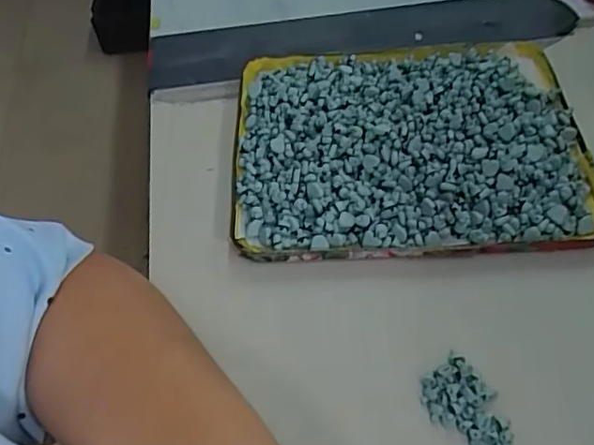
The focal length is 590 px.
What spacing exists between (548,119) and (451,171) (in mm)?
95

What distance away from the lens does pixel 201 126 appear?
464mm

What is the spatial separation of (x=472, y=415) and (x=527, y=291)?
91 millimetres

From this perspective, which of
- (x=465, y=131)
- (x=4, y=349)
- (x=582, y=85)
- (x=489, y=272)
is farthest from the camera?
(x=582, y=85)

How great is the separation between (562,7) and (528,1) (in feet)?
0.104

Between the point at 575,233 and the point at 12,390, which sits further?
the point at 575,233

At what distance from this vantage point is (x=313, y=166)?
1.357ft

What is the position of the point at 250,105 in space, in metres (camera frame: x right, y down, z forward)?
(-0.037, -0.092, 0.463)

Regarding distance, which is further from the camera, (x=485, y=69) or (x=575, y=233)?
(x=485, y=69)

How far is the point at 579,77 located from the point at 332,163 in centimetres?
23.2

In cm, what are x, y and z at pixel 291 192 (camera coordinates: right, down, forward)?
(-0.4, -2.0, 40.1)

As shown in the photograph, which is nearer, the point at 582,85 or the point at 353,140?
the point at 353,140

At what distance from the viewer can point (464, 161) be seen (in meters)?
0.405

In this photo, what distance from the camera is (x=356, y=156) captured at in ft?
1.373

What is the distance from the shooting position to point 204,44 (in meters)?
0.543

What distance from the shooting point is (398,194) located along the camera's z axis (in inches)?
15.57

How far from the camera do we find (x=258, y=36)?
0.530m

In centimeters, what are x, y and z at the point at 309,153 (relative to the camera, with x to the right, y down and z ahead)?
(0.9, -5.0, 42.2)

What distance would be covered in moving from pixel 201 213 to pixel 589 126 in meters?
0.303

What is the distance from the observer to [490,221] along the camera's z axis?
38.2 centimetres

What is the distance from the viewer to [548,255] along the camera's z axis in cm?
37.6

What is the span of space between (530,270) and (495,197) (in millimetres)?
53

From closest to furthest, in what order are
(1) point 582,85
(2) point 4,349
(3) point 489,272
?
(2) point 4,349
(3) point 489,272
(1) point 582,85
